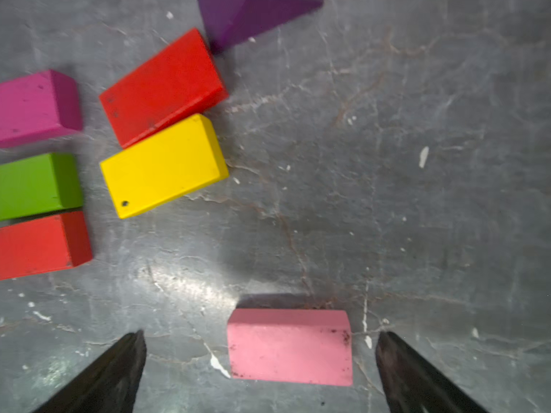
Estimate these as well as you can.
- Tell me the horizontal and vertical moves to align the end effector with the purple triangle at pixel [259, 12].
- Left 0.2 centimeters, up 11.1 centimeters.
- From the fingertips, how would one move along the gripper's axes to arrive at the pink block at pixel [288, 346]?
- Right 1.3 centimeters, down 2.3 centimeters, forward 1.5 centimeters.
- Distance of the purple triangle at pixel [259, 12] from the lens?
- 10.6 centimeters.
